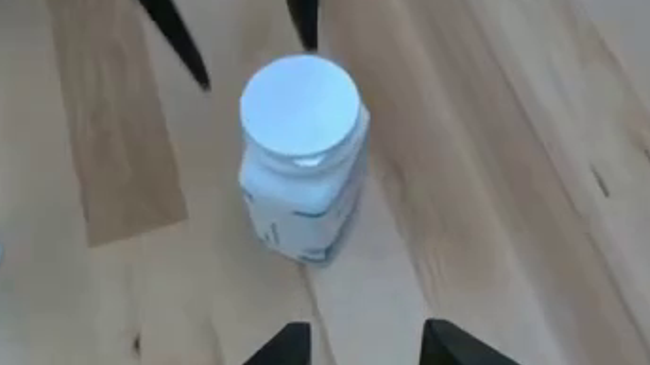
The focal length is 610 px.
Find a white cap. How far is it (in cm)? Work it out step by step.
Position in the image: (299, 101)
Opposite edges: (240, 106), (359, 106)
Span in the image = 359 - 240 = 119 px
True span: about 3.9 cm
Depth = focal length * true span / span in the image = 610 * 3.9 / 119 = 20.0 cm
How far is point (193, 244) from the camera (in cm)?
27.1
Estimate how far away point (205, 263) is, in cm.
26.7
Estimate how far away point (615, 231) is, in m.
0.265
